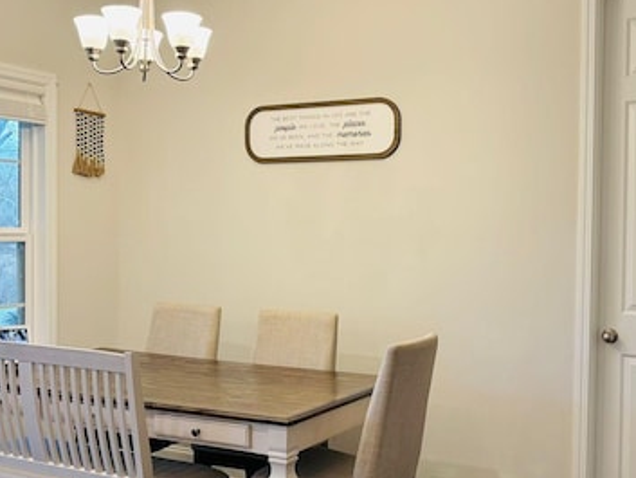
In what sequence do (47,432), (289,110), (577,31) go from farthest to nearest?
(289,110)
(577,31)
(47,432)

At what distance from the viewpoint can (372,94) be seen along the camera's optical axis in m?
3.92

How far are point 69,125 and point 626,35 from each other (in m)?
2.65

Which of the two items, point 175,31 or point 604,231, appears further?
point 604,231

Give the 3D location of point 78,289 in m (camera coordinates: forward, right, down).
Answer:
(4.33, -1.23, 0.26)

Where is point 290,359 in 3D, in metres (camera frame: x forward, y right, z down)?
(3.60, -0.12, 0.52)

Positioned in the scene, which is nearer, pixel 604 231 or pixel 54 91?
pixel 604 231

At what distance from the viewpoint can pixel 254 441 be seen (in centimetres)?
261

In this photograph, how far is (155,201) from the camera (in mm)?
4492

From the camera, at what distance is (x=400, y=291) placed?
12.6 feet

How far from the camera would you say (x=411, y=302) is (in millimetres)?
3819

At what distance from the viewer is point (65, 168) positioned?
13.9ft

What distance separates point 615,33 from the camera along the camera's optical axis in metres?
3.48

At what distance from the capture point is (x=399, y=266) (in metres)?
3.85

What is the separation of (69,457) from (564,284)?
6.73ft

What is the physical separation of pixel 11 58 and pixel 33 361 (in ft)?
5.99

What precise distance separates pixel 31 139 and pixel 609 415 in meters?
2.96

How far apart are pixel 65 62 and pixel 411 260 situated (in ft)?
6.54

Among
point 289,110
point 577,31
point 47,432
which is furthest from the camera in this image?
point 289,110

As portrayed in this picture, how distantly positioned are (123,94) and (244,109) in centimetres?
76

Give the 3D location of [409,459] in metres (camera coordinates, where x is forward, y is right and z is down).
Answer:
(2.85, 0.31, 0.74)

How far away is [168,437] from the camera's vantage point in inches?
109
